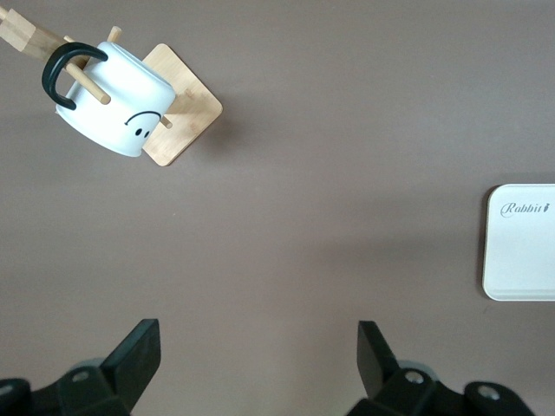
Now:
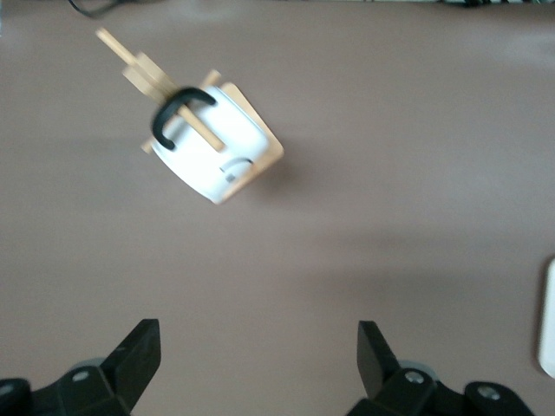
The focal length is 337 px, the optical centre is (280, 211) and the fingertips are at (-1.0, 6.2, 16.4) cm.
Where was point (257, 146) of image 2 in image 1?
[159, 97]
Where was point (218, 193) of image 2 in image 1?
[129, 148]
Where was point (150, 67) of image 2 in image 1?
[21, 23]
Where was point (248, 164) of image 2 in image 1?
[155, 116]
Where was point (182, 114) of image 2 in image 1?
[68, 70]
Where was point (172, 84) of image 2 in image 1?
[54, 41]
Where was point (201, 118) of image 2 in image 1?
[93, 73]
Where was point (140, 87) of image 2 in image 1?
[16, 45]
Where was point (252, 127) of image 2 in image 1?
[148, 79]
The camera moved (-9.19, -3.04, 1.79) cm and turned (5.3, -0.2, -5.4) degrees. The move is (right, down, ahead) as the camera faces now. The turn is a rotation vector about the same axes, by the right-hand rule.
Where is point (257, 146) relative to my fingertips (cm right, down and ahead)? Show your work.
Same point in image 1: (159, 97)
Lens distortion: small
Corrected for the turn = (159, 97) rotated by (-5.3, 0.2, 5.4) degrees = (173, 120)
Disparity in x = 173 - 257 = -84 px
Pixels from centre = 173 - 280 = -107 px
Depth = (focal length * move right - pixels from centre * move ahead) / disparity = (337 * (-9.19) - (-107) * 1.79) / (-84) = (-3097.03 - (-191.53)) / (-84) = -2905.5 / (-84) = 34.6 cm
Right of the camera = (x - centre x) * depth / focal length = (257 - 280) * 34.6 / 337 = -2.4 cm
Down from the camera = (y - centre y) * depth / focal length = (146 - 211) * 34.6 / 337 = -6.7 cm
From the fingertips = (right, down, depth) - fingertips = (-2.4, -6.7, 34.6) - (-1.0, 6.2, 16.4) = (-1.4, -12.9, 18.2) cm
If I closed now, would that point be between the fingertips? no
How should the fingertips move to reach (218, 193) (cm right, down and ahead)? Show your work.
Same point in image 1: (129, 148)
Lens distortion: small
Corrected for the turn = (129, 148) rotated by (-5.3, 0.2, 5.4) degrees = (138, 166)
Disparity in x = 138 - 218 = -80 px
Pixels from centre = 138 - 280 = -142 px
Depth = (focal length * move right - pixels from centre * move ahead) / disparity = (337 * (-9.19) - (-142) * 1.79) / (-80) = (-3097.03 - (-254.18)) / (-80) = -2842.85 / (-80) = 35.5 cm
Right of the camera = (x - centre x) * depth / focal length = (218 - 280) * 35.5 / 337 = -6.5 cm
Down from the camera = (y - centre y) * depth / focal length = (193 - 211) * 35.5 / 337 = -1.9 cm
From the fingertips = (right, down, depth) - fingertips = (-6.5, -1.9, 35.5) - (-1.0, 6.2, 16.4) = (-5.5, -8.1, 19.1) cm
If I closed now, would that point be between the fingertips? no
